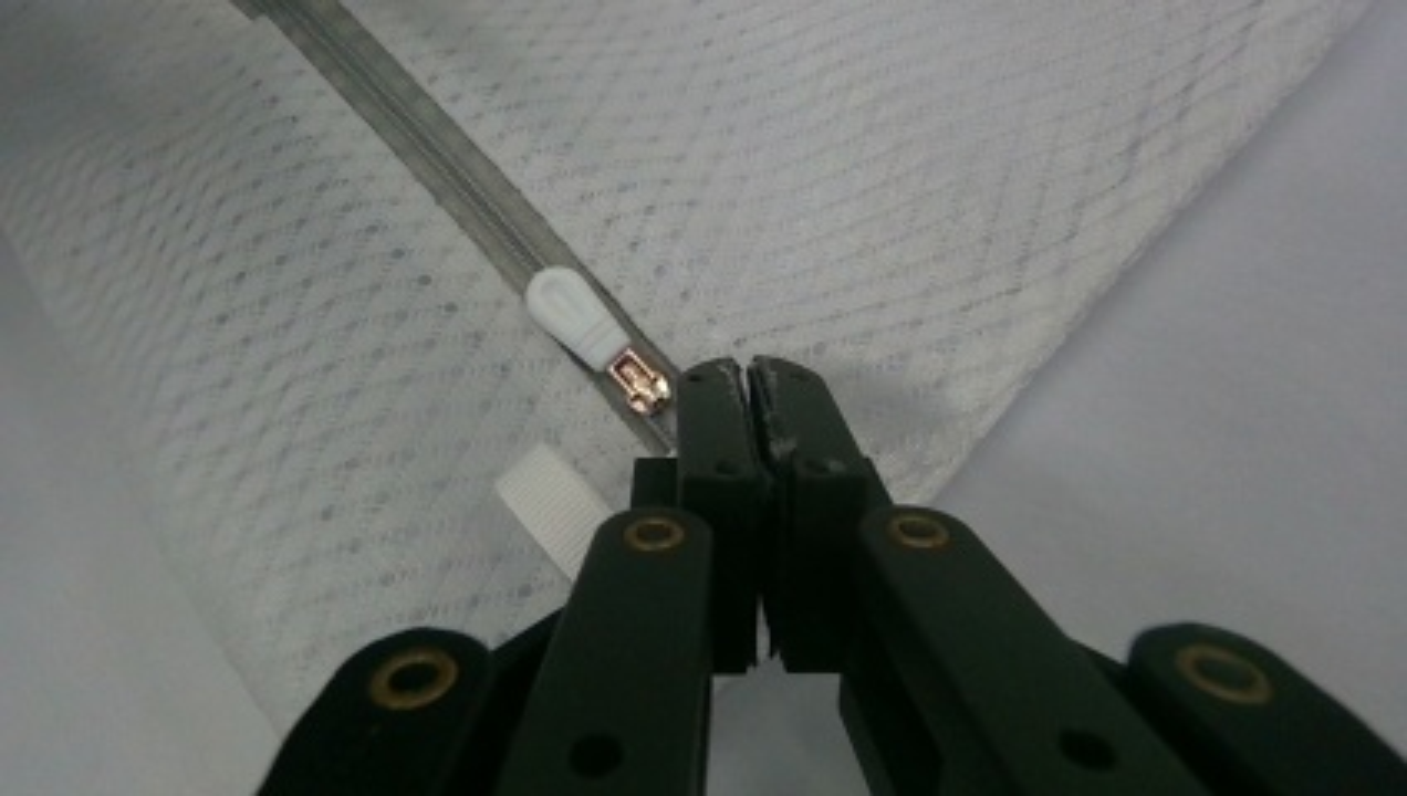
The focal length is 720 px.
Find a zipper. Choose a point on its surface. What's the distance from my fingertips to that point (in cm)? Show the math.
Where the fingertips would meet: at (758, 453), depth: about 11.2 cm
Zipper: at (446, 160), depth: about 14.3 cm
Ahead = object depth - fingertip depth = 14.3 - 11.2 = 3.1 cm
Right of the fingertips: about -6.0 cm
Down from the fingertips: about -5.6 cm
Distance = sqrt(ahead^2 + right^2 + down^2) = sqrt(3.1^2 + (-6.0)^2 + (-5.6)^2) = 8.8 cm
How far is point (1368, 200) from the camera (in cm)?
10.9
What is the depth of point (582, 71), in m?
0.146
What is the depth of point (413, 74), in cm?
15.8
